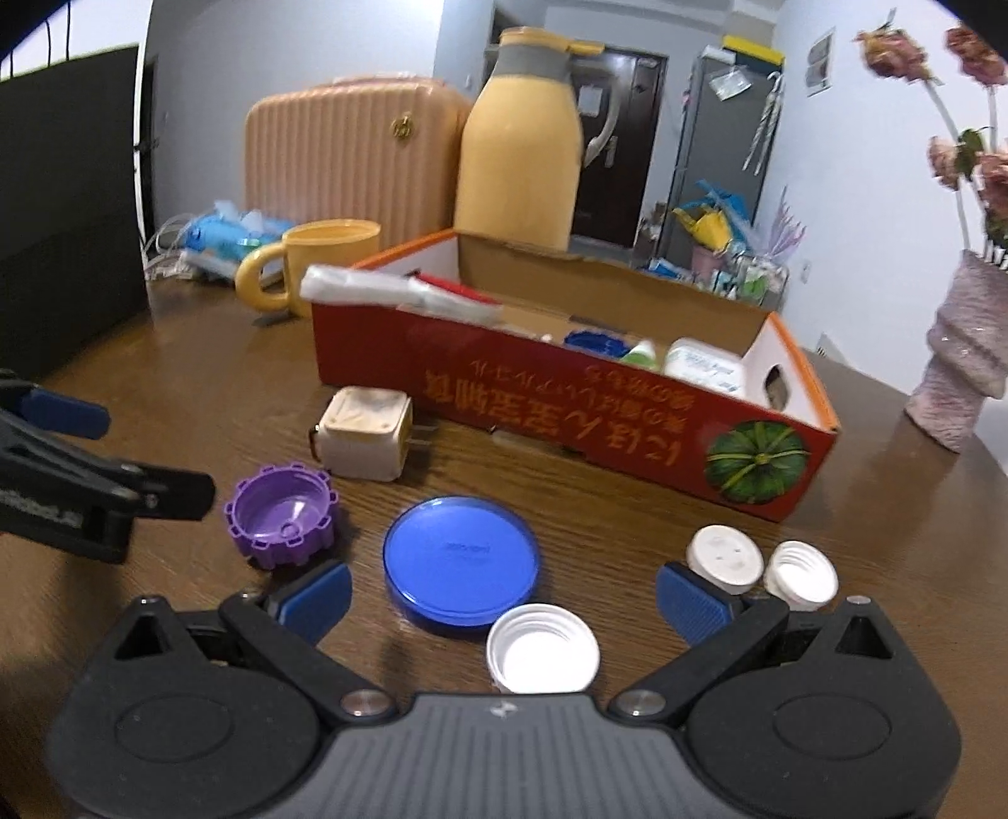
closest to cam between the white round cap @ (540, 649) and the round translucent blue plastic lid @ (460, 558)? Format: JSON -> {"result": "white round cap"}
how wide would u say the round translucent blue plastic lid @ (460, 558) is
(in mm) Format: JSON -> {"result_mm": 66}
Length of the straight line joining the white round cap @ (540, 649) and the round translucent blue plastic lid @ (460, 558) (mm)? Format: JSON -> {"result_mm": 52}
